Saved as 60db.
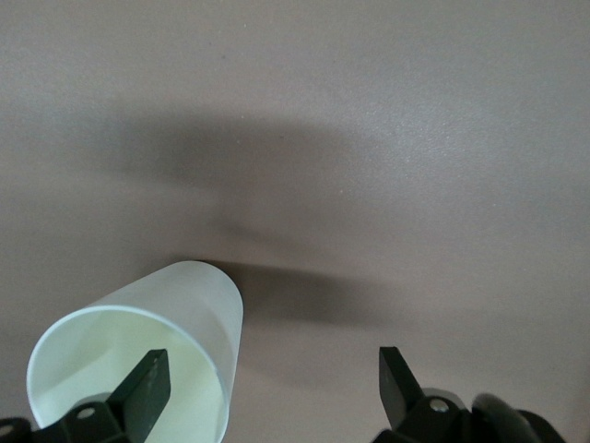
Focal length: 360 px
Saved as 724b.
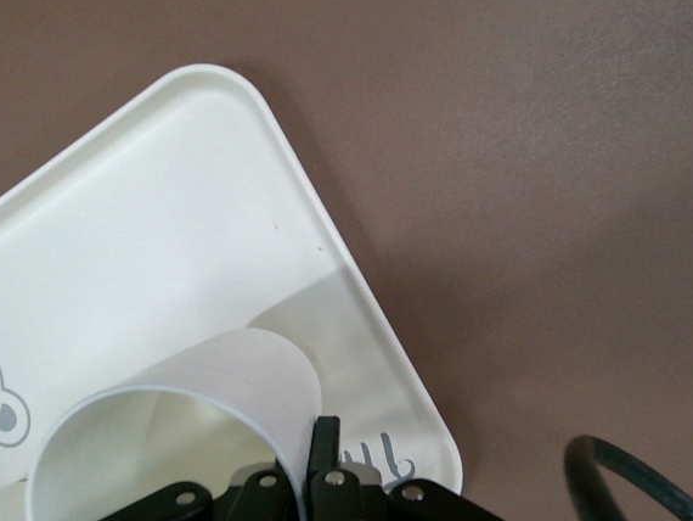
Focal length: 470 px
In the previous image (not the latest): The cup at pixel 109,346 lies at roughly 175 mm from the camera.
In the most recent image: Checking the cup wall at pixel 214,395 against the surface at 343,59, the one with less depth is the cup wall at pixel 214,395.
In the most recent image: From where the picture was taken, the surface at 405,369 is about 198 mm away.
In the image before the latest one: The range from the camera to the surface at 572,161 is 181 mm.
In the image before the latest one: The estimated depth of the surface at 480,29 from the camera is 171 mm.
